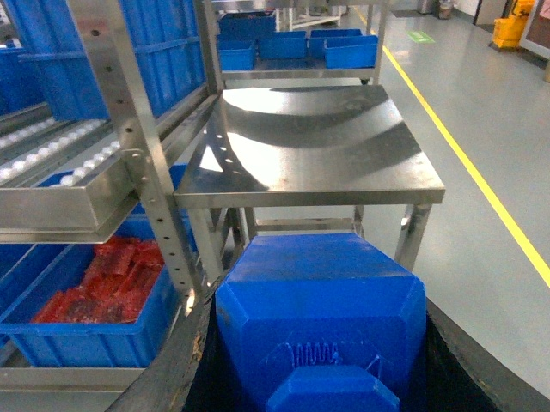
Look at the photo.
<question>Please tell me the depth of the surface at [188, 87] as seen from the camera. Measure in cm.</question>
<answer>Roughly 112.9 cm</answer>
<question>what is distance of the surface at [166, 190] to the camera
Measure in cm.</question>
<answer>Roughly 68.2 cm</answer>
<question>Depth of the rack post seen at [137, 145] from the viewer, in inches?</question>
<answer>Roughly 23.7 in</answer>
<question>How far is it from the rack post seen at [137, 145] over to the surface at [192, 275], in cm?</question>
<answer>Roughly 36.6 cm</answer>
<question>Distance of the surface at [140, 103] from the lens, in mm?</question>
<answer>Roughly 575 mm</answer>
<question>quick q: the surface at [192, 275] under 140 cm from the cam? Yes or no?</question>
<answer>Yes</answer>
